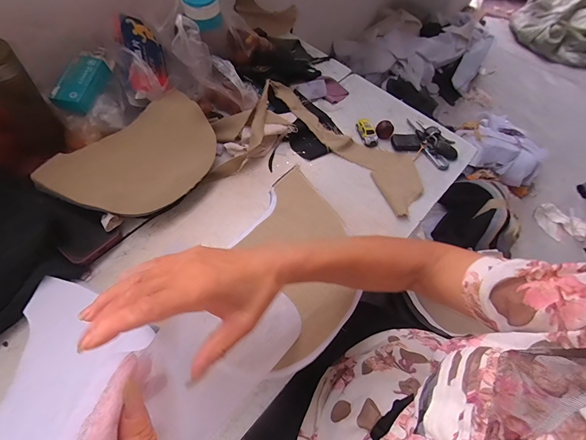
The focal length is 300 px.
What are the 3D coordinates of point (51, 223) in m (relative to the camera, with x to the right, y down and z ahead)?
(-0.379, 0.006, 0.476)

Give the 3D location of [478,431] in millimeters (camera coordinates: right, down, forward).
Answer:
(135, 155, 221)

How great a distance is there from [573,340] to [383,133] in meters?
0.486

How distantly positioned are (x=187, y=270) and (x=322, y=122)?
1.605 ft

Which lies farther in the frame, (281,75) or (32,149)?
(281,75)

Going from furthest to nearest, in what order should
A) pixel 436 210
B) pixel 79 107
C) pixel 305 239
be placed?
pixel 436 210
pixel 79 107
pixel 305 239

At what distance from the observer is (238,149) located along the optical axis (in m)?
0.576

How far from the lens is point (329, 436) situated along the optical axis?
1.372 ft

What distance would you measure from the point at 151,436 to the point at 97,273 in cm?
35.7

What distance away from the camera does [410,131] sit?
64.7 centimetres

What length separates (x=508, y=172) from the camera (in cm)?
103.7

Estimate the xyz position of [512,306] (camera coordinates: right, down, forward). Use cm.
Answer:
(18.7, 7.4, 25.7)

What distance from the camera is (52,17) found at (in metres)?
0.547

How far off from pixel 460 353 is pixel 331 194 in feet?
1.119

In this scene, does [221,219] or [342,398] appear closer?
[342,398]

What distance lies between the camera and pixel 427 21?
144.0cm

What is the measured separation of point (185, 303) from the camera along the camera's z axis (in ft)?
0.684

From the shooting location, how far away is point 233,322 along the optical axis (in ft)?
0.771

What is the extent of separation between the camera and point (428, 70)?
1250mm

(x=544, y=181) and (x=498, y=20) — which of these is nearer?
(x=544, y=181)

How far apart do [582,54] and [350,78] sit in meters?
1.662

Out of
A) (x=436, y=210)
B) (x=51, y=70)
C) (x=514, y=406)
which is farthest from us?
(x=436, y=210)

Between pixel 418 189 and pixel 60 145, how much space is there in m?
0.658
